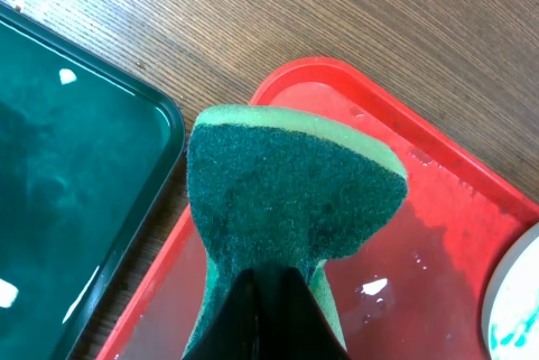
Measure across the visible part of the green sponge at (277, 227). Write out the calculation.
Physical size ≈ 5.0 cm
Edges: (197, 227), (379, 227)
Apparent size = 379 − 197 = 182 px
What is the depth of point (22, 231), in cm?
21.4
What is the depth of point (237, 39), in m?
0.233
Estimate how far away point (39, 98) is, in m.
0.207
